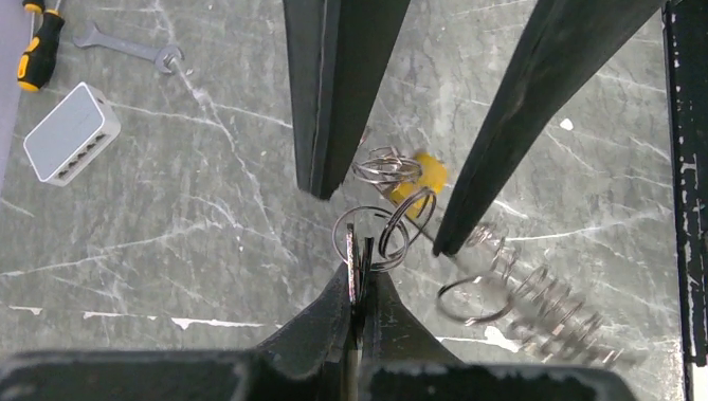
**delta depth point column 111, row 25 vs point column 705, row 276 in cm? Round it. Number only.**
27

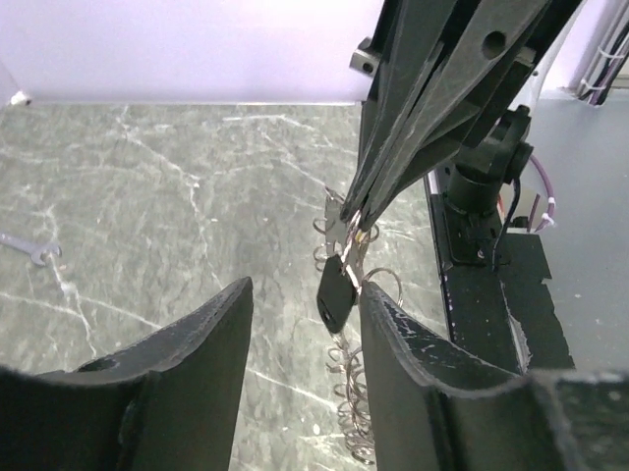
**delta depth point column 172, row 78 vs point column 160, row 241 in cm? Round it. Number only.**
22

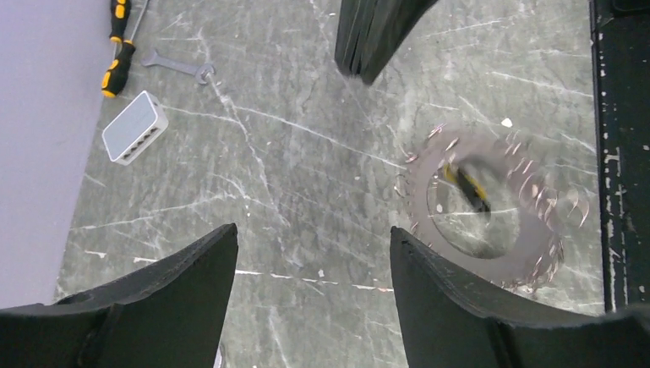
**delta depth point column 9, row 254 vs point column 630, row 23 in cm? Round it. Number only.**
18

